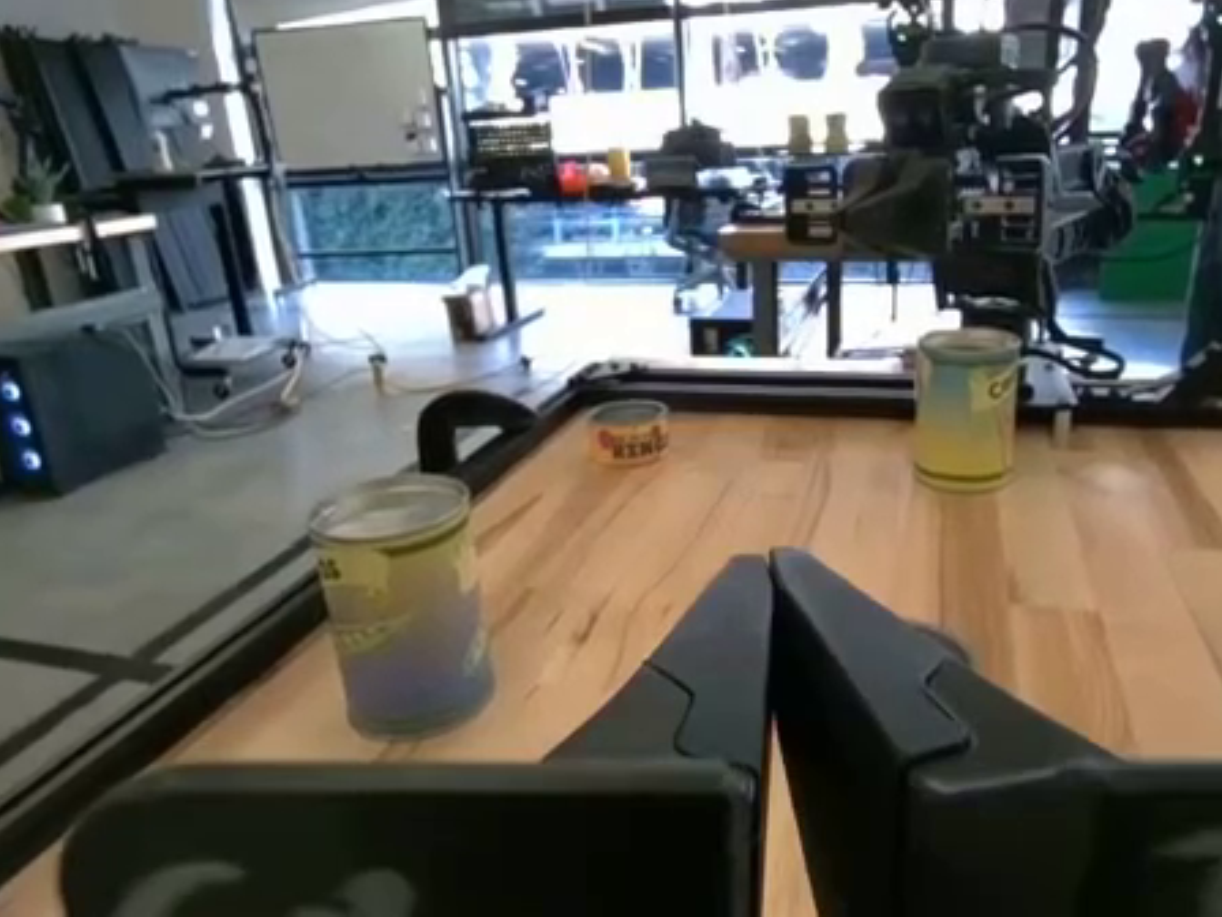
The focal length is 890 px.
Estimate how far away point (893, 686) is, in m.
0.069
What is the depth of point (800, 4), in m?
3.748
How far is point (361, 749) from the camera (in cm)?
38.0
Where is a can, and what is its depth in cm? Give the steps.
Location: (396, 563)
Endpoints: (386, 480), (418, 735)
Size in the image = sqrt((418 - 386)**2 + (735 - 480)**2) = 257 px
True size ~ 11.3 cm
Depth = focal length * true size / size in the image = 890 * 11.3 / 257 = 39.1 cm
